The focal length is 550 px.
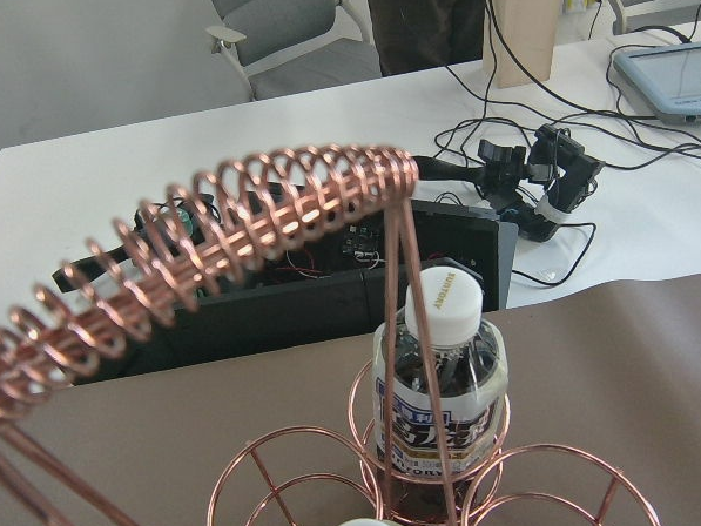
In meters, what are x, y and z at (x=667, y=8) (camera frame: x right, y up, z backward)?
(1.097, 0.880, -1.892)

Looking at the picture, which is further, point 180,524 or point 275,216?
point 180,524

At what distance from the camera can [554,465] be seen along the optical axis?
381 millimetres

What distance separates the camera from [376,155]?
0.111 m

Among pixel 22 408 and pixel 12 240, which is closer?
pixel 22 408

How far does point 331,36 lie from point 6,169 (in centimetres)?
139.0

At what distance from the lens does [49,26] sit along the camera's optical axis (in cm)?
202.5

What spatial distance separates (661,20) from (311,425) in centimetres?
197.9

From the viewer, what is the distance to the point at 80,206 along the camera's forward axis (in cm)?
87.2

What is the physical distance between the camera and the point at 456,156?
84.1cm

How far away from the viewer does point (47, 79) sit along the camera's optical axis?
7.077ft

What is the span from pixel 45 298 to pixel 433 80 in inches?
40.20

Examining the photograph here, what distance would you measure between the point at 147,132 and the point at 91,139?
0.361 feet

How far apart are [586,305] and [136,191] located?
0.702 m

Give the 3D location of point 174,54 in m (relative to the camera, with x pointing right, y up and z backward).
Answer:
(-0.704, 0.833, -2.171)

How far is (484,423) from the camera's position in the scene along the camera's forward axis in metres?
0.247

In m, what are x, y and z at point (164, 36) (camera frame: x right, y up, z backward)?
(-0.724, 0.882, -2.119)

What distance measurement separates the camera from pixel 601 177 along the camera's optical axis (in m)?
0.764

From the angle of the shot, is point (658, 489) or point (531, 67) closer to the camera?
point (658, 489)

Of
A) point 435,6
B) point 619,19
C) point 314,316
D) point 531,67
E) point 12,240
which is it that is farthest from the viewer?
point 619,19

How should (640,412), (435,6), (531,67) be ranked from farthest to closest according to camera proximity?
(435,6) > (531,67) > (640,412)

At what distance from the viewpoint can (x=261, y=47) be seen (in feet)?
6.237

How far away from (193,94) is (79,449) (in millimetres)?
2108
